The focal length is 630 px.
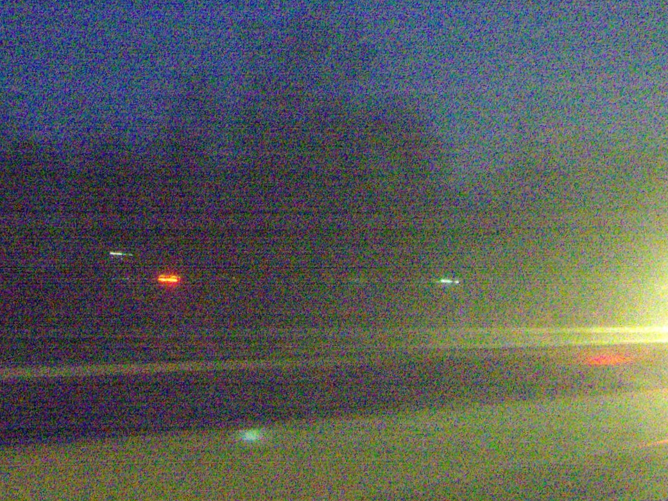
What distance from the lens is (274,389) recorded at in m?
5.45

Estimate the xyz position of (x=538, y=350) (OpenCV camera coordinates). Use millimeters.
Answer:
(2396, 1150, 7750)

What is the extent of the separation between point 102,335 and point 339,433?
74.0ft

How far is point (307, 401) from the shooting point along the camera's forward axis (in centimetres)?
563

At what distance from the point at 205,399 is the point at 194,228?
41.8 metres

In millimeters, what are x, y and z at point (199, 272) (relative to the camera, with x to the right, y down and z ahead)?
(-7438, 1180, 34104)

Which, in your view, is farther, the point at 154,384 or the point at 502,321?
the point at 502,321

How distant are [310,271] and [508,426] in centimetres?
3498

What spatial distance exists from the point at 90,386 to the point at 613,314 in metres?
48.0

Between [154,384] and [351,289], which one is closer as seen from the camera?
[154,384]

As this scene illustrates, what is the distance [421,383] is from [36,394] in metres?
3.80

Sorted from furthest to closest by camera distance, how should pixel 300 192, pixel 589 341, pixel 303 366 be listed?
pixel 300 192 > pixel 589 341 > pixel 303 366

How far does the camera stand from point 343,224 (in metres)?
37.7

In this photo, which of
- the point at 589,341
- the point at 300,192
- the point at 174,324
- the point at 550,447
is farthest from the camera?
the point at 300,192

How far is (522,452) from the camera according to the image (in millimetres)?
4542

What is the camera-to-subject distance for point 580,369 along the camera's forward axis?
26.9 feet

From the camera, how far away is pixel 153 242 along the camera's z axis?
3885 centimetres

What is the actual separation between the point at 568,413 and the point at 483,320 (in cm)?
3481

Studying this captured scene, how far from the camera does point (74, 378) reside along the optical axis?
4.44 m

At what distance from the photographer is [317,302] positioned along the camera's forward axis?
37564 millimetres

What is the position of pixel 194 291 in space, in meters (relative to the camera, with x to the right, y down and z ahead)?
(-7.72, 2.17, 34.29)

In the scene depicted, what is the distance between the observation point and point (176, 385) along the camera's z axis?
16.0ft
